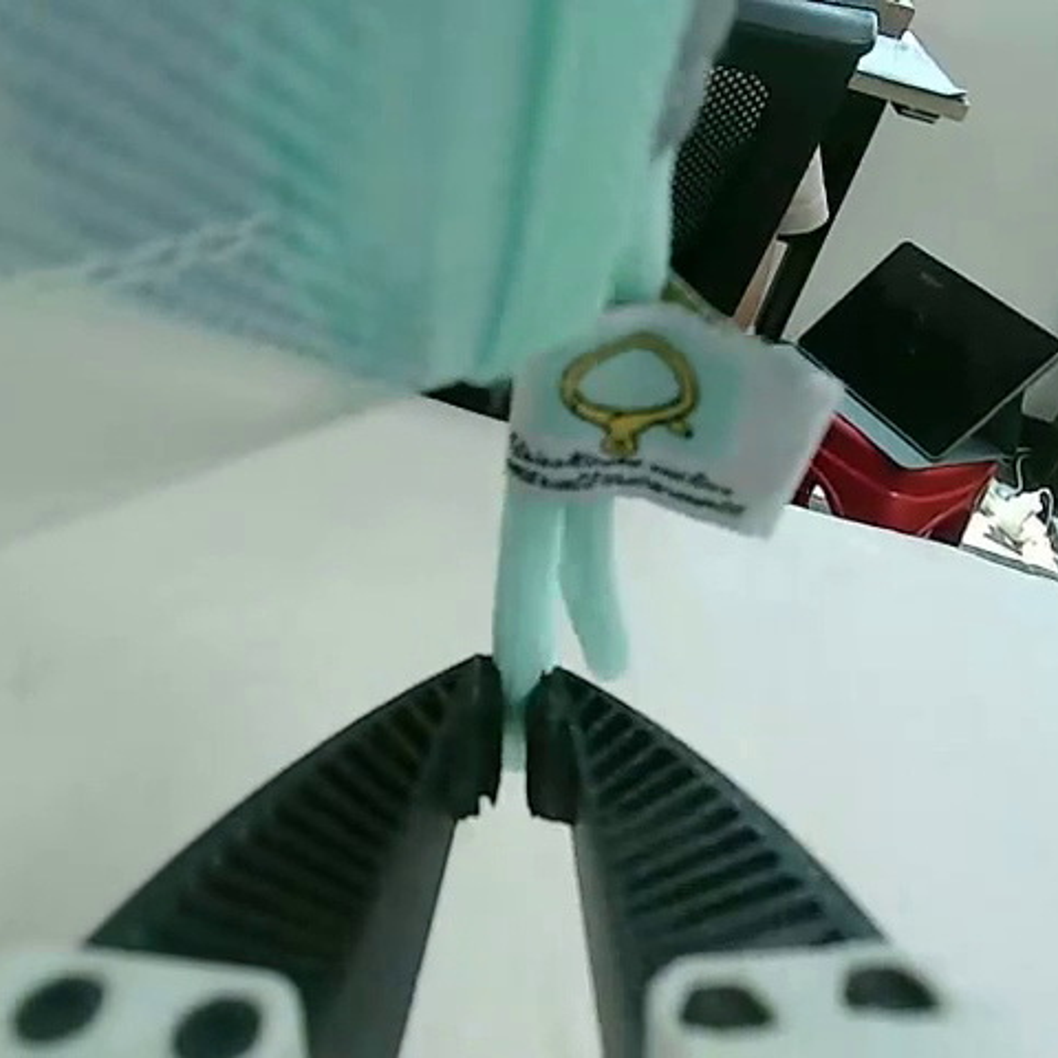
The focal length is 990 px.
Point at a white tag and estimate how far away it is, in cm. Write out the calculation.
Location: (695, 417)
Edges: (656, 501), (692, 313)
Size in pixels = √((692 − 656)² + (501 − 313)²) = 191 px
True size ≈ 2.5 cm
Depth = focal length × true size / size in pixels = 990 × 2.5 / 191 = 13.0 cm
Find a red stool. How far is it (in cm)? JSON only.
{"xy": [931, 501], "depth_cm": 120.2}
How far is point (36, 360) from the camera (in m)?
0.375
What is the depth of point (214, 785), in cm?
25.7
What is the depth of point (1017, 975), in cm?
28.0
